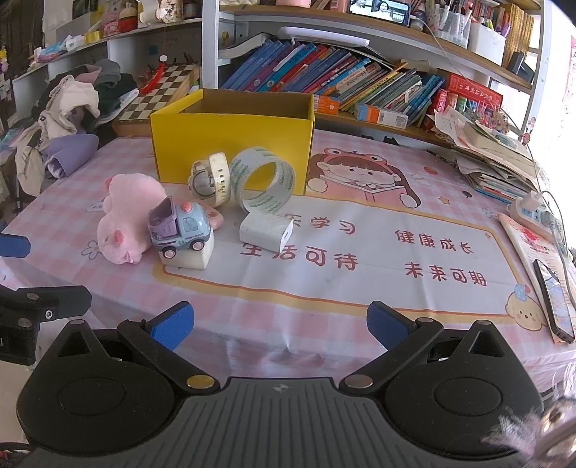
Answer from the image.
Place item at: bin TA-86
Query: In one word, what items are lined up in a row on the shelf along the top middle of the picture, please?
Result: Books
Query: Roughly how far is the spot at pixel (421, 139) from the spot at pixel (118, 263) in the actual scene?
Result: Around 740mm.
Query: Measure how much further back the spot at pixel (421, 139) is relative to the table near (360, 288).
Result: It's 356mm deeper.
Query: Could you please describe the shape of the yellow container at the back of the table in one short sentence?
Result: It is a rectangular box with an open top.
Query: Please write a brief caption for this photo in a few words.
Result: Robot gripper facing a cluttered tabletop
Query: I want to know how far the spot at pixel (467, 392) is from the table near (360, 288).
Result: Roughly 234mm.
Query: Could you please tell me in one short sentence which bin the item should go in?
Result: The item should go in bin TA-86.
